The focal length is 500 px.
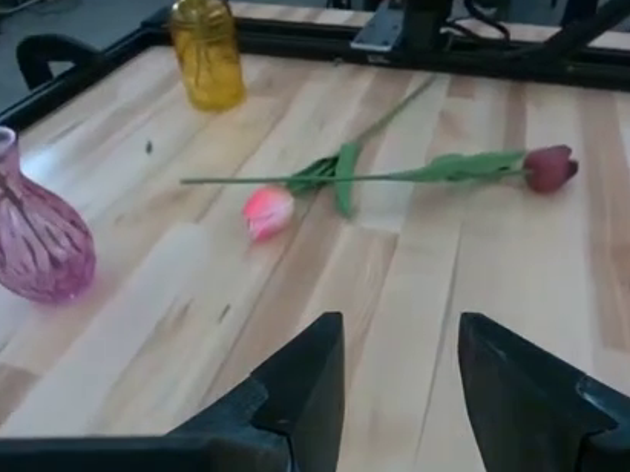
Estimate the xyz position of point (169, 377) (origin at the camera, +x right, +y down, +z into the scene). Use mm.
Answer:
(-84, 83, 294)

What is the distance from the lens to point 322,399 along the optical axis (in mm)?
76

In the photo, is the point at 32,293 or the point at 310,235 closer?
the point at 32,293

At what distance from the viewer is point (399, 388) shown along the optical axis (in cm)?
27.6

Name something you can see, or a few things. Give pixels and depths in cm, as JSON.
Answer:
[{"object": "dark red tulip", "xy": [552, 166], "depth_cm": 38.6}]

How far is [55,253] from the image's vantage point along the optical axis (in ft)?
1.040

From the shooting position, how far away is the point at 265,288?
0.342 meters

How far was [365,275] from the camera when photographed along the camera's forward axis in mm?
344

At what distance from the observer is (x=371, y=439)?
25.4 centimetres

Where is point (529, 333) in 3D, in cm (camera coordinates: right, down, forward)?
(13.3, 6.0, 29.6)

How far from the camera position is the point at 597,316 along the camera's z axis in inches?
11.85

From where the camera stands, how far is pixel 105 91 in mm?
593

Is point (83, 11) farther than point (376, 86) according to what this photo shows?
Yes

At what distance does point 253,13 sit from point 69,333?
1.985 ft

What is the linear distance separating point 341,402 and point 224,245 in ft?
0.962

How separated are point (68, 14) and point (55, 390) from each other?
3897 mm

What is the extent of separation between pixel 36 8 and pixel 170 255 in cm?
409.0

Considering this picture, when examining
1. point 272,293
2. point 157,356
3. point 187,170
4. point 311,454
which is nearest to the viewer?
point 311,454
